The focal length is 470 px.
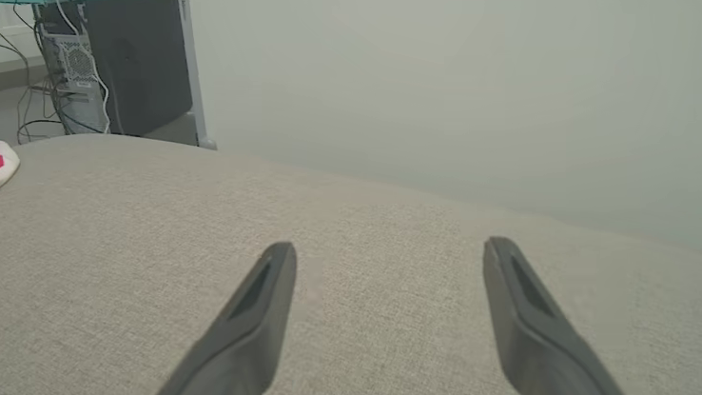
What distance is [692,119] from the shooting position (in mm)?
597

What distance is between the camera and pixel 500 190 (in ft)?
2.455

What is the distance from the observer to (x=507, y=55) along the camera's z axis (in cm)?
67.4

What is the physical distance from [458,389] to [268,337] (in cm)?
18.8

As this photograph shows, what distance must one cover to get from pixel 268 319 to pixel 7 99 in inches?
78.77

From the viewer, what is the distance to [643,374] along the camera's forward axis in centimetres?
25.1

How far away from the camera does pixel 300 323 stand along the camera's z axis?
11.27 inches

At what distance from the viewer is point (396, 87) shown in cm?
76.4

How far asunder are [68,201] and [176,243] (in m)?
0.148

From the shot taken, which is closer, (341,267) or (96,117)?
(341,267)

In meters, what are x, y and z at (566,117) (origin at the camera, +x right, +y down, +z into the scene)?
(0.313, -0.116, 0.667)

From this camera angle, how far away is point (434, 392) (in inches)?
9.41

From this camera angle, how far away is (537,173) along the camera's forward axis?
0.714 m

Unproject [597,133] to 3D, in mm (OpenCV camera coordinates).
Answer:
(356, -92, 656)

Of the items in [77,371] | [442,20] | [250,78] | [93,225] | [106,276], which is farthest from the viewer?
[250,78]

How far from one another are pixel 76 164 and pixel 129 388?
378 millimetres

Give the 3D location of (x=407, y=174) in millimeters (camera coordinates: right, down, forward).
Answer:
(98, -39, 810)

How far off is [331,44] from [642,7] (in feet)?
1.489

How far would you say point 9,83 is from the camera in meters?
1.743

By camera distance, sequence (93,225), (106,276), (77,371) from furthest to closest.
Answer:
(93,225), (106,276), (77,371)

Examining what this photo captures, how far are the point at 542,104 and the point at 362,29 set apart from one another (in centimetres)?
30.2

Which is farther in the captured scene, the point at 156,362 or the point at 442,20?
the point at 442,20

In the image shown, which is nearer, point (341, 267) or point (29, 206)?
point (341, 267)
